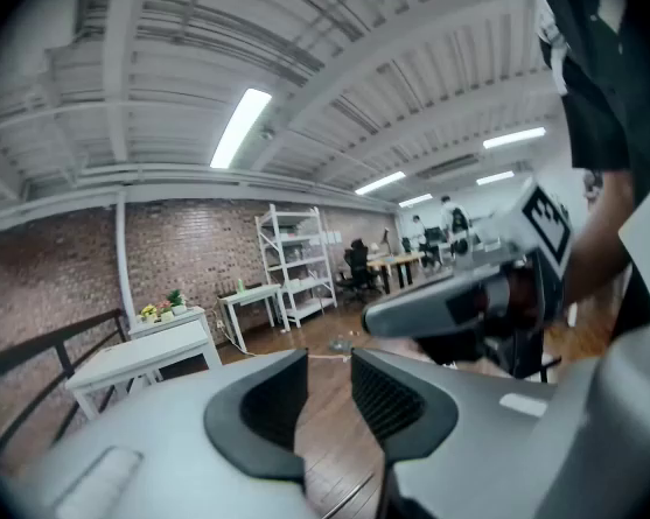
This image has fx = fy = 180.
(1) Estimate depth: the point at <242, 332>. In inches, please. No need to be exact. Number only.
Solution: 99
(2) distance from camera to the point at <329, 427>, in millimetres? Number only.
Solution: 801
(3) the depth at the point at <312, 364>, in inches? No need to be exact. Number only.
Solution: 61
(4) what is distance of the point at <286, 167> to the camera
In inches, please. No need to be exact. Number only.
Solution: 127
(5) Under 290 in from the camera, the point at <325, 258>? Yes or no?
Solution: Yes.
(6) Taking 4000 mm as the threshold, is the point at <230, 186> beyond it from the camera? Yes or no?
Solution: No.
